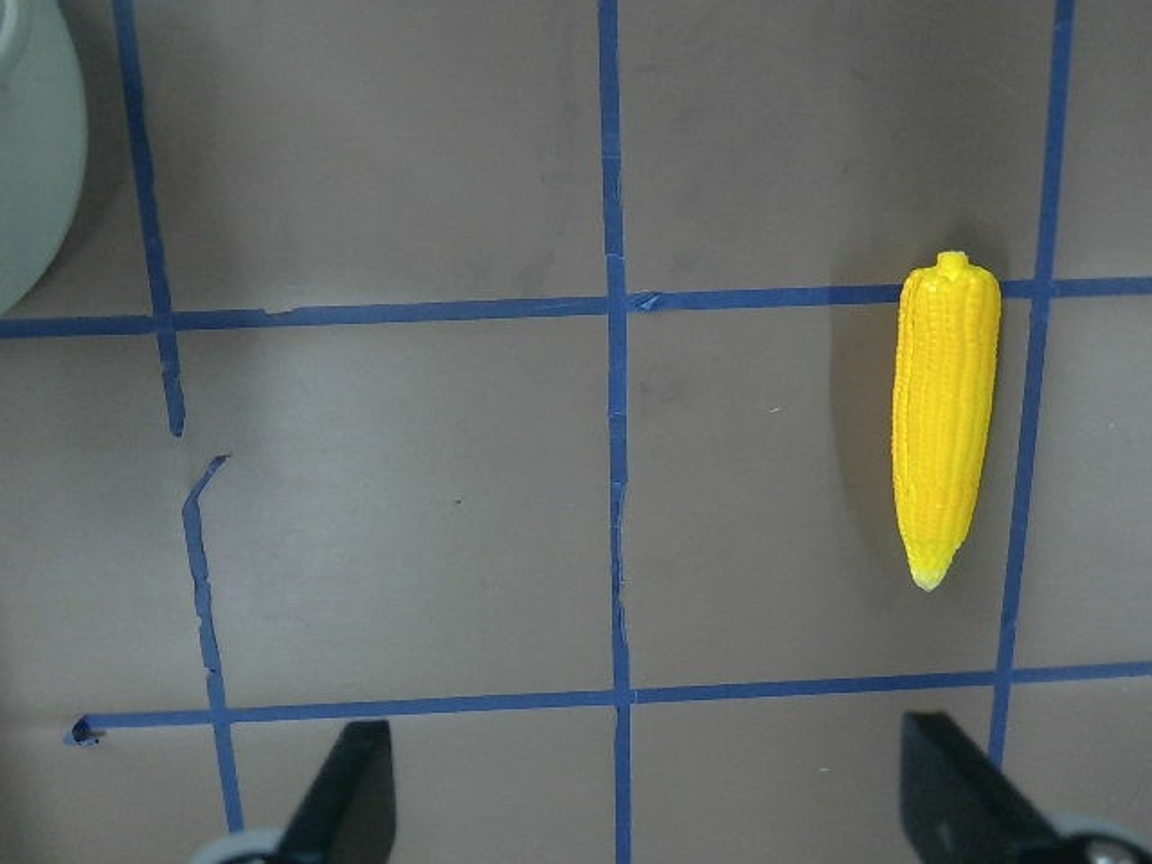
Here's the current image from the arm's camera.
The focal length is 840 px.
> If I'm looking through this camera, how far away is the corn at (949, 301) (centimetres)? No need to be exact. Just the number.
42
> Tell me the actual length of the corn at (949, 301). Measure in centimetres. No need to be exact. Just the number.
19
